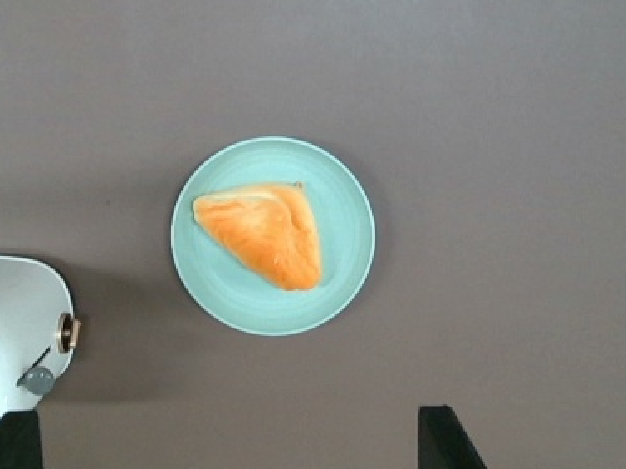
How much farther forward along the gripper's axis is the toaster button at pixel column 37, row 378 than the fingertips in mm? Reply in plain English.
Estimated 353 mm.
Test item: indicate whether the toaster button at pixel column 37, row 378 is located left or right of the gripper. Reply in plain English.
Left, no doubt.
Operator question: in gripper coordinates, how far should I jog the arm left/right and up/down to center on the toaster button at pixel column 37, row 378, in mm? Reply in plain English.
Move the gripper 189 mm to the left and 154 mm down.
